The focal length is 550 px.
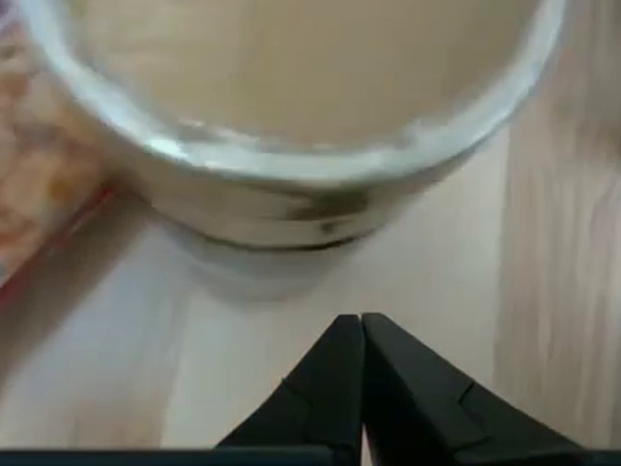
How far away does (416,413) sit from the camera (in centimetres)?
6.7

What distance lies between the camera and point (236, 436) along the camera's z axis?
0.200 ft

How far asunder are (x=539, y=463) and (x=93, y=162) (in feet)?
0.388

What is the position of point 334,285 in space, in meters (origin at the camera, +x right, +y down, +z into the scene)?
(0.007, 0.016, 0.164)

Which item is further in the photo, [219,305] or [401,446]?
[219,305]

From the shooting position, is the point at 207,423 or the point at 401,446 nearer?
the point at 401,446

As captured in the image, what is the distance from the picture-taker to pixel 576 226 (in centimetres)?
17.9

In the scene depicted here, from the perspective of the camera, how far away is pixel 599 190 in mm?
184

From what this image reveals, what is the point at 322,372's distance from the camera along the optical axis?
0.252 feet

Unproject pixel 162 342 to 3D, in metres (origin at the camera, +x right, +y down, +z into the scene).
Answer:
(-0.042, 0.031, 0.154)

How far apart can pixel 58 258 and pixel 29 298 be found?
1.3 centimetres

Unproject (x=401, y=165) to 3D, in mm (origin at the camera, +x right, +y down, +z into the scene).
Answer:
(14, -10, 82)

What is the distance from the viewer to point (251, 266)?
0.531 feet

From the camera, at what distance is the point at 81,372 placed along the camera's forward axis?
0.149m

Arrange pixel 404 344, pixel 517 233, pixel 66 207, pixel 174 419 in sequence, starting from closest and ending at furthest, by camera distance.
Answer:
pixel 404 344 → pixel 66 207 → pixel 174 419 → pixel 517 233

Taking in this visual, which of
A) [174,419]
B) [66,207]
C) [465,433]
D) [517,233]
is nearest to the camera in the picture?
[465,433]

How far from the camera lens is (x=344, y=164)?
0.080 metres

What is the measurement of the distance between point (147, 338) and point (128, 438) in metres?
0.027

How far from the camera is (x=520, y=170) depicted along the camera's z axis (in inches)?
7.14

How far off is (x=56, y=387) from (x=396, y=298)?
3.91 inches

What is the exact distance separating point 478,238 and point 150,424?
11.3 cm

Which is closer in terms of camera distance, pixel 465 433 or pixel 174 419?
pixel 465 433
